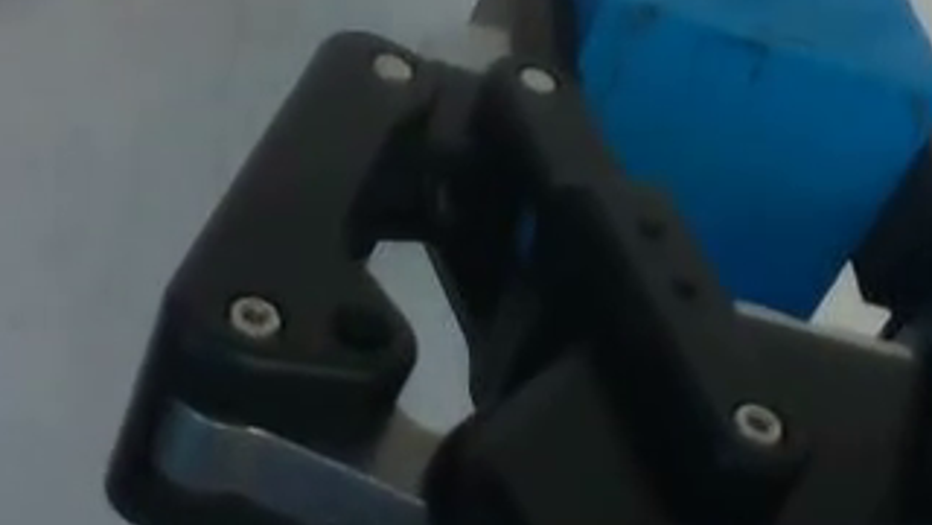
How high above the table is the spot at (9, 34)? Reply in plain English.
It's 0.0 cm up.

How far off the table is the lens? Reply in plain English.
It's 39.1 cm up.

